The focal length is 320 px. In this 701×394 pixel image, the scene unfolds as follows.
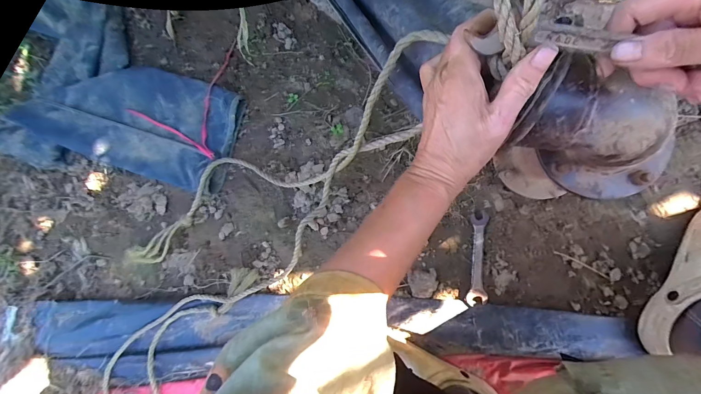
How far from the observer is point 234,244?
618 mm

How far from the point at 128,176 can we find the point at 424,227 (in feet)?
2.06

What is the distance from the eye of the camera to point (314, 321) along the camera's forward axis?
19.1cm

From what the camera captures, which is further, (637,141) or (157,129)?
(157,129)

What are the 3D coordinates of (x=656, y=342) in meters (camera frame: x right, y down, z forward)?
(0.465, 0.222, 0.481)

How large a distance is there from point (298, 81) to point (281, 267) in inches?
13.80

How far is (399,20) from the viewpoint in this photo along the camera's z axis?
31.3 centimetres

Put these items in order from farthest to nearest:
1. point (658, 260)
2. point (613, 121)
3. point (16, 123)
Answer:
point (16, 123) → point (658, 260) → point (613, 121)

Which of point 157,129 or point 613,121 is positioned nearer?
point 613,121

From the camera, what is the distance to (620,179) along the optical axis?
0.37m

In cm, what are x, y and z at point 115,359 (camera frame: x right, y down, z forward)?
(-44.5, 30.9, 60.0)

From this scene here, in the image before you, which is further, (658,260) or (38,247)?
(38,247)

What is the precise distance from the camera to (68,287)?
0.64 metres

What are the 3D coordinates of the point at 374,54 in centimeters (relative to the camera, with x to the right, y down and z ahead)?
(2.6, -15.3, 34.1)

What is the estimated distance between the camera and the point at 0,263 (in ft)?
1.98

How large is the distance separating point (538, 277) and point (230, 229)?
1.838 feet

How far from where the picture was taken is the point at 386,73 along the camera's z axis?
0.31m

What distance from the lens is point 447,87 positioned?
226 mm

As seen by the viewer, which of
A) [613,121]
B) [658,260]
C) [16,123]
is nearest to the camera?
[613,121]

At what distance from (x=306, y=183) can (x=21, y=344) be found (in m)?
0.70

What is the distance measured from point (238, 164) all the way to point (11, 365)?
0.63 m

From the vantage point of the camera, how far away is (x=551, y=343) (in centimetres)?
51.7

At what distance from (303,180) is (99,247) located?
43.1 cm
